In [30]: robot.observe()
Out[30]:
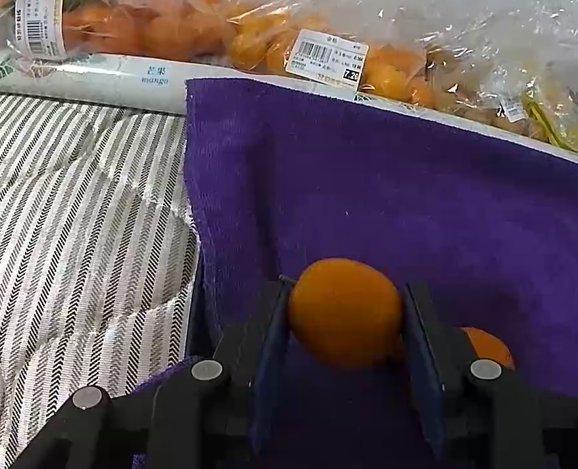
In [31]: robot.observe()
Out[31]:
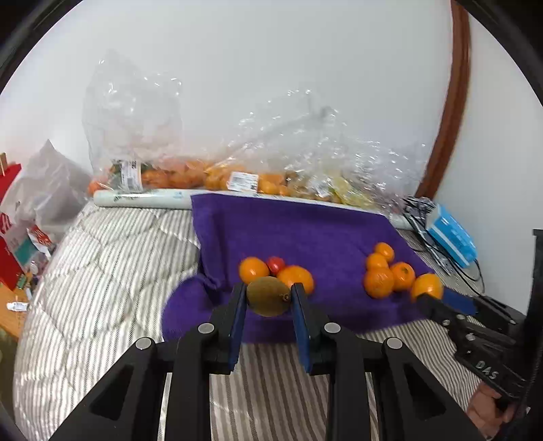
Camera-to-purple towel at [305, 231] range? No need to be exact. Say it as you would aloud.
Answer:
Thirty-three centimetres.
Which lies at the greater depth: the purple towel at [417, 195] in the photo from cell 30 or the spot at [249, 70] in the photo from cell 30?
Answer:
The spot at [249, 70] in the photo from cell 30.
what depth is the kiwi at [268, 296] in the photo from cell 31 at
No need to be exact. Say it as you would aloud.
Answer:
Eleven centimetres.
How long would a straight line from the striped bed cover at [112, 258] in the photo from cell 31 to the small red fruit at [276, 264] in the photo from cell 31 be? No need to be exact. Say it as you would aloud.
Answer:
Twenty-two centimetres.
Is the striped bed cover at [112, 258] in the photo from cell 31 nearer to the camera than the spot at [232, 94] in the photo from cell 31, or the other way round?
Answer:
The striped bed cover at [112, 258] in the photo from cell 31.
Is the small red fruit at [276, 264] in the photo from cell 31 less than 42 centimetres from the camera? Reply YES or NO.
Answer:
YES.
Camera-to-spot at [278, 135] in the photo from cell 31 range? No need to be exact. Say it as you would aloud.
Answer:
Thirty-eight centimetres.
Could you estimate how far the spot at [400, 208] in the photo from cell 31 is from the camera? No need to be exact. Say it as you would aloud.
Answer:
Forty-one centimetres.
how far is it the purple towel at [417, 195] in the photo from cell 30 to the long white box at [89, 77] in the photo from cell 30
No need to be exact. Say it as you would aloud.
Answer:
Twenty-two centimetres.
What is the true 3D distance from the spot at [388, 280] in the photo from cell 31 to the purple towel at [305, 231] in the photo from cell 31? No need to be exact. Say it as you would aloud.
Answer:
Fifteen centimetres.
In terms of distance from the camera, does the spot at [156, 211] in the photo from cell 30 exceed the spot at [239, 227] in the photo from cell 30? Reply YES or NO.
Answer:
YES.
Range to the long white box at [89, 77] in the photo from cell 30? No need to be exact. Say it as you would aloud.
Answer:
Twenty-two centimetres.
